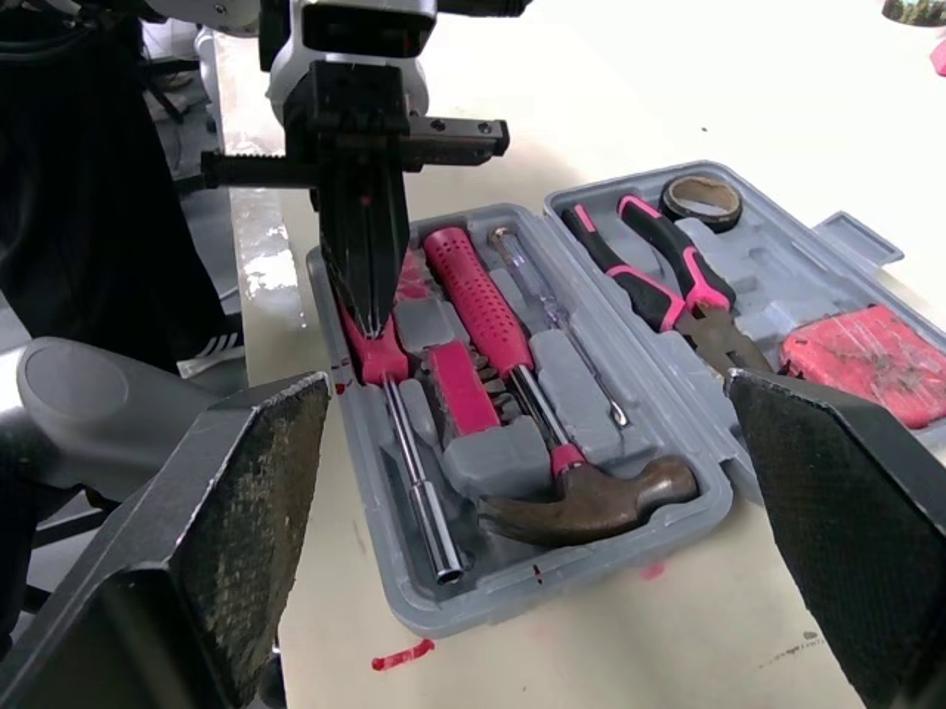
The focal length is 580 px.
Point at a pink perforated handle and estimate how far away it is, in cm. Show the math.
Position in the image: (491, 324)
Endpoints: (458, 314), (499, 291)
Apparent span = sqrt((499 - 458)^2 + (314 - 291)^2) = 47 px
True span ≈ 2.2 cm
Depth = focal length * true span / apparent span = 580 * 2.2 / 47 = 27.1 cm
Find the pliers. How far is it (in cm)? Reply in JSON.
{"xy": [701, 316], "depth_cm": 25.9}
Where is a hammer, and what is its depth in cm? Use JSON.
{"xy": [599, 505], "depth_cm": 19.2}
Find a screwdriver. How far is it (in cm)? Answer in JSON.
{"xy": [507, 244], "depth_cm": 29.9}
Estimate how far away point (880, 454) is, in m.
0.066
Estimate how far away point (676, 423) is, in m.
0.215
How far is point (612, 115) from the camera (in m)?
0.428
